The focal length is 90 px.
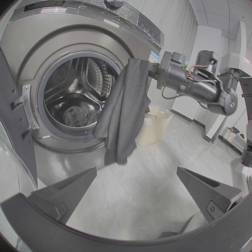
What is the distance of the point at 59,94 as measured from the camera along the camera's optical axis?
40.2cm

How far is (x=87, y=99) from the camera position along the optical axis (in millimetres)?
517

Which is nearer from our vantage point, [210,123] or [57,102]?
[57,102]

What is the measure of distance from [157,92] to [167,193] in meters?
1.465

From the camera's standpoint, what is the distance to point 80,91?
0.461 metres

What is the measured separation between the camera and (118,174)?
54.0 centimetres

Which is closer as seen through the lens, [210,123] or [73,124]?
[73,124]

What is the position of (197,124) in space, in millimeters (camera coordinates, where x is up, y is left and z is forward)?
(29, -2045, 1933)

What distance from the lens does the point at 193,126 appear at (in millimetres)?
1752

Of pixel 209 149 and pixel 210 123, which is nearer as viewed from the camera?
pixel 209 149

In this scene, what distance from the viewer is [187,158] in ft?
2.529

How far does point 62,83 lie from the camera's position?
37.5 centimetres

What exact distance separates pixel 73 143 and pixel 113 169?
0.369 metres

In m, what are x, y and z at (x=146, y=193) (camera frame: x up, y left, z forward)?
(-0.433, -0.122, 0.443)

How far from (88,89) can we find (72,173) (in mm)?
496

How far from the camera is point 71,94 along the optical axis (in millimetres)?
438

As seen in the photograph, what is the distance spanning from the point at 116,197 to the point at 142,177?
227mm
